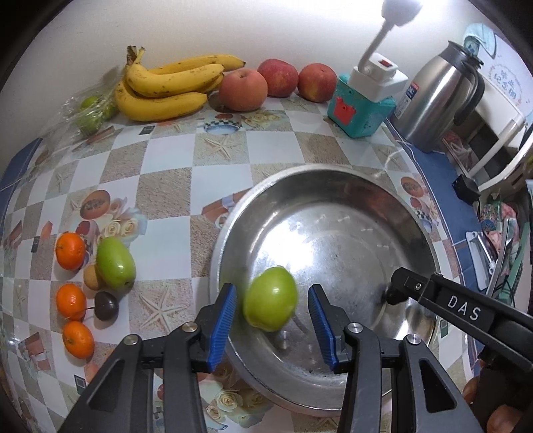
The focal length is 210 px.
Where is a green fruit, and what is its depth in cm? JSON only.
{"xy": [270, 298], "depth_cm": 13.4}
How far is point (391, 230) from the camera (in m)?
0.20
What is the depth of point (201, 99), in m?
0.23
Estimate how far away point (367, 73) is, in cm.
16.6
